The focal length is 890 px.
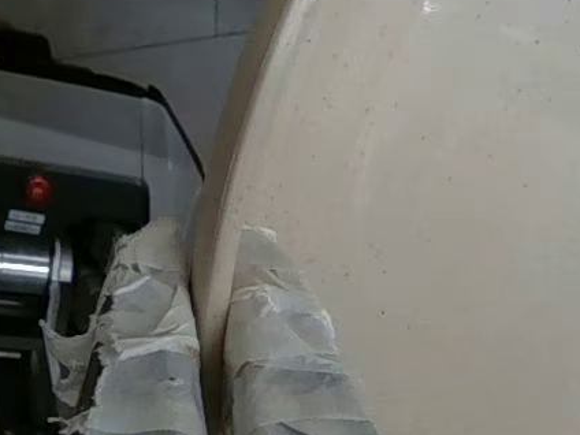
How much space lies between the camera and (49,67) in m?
0.918

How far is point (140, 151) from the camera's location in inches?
38.81

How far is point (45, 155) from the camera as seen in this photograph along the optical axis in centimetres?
93.2

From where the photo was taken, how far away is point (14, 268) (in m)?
1.018

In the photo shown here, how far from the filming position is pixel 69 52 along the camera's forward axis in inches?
45.66

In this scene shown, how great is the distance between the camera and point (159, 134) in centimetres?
98.9
